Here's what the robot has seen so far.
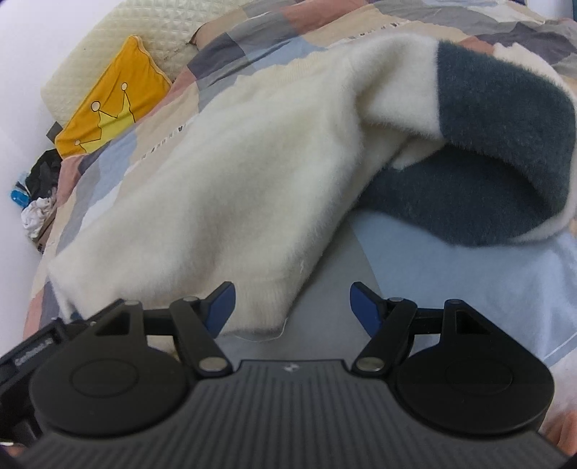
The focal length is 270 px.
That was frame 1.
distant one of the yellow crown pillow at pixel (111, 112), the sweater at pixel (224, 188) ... yellow crown pillow
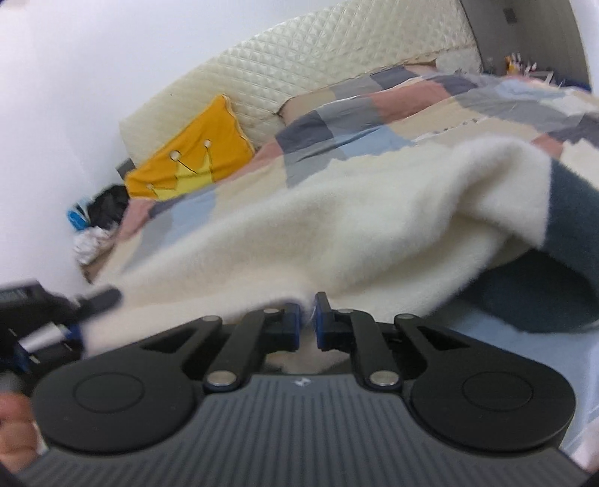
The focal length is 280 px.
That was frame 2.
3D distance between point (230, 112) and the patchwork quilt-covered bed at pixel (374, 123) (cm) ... 59.8
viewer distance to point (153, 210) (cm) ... 93.0
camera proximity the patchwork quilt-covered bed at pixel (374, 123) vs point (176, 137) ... patchwork quilt-covered bed at pixel (374, 123)
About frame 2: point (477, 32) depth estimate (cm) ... 86.3
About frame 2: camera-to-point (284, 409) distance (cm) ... 4.7
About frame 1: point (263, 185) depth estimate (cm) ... 17.9
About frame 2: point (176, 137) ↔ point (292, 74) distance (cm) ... 55.6
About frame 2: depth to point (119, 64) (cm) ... 100.2
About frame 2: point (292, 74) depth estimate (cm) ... 101.4
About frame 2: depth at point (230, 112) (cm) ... 102.6
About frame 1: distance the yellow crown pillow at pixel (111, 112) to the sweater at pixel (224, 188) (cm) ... 98.7
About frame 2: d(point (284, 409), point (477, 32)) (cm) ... 152.4
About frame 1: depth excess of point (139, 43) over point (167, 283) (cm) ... 55.6
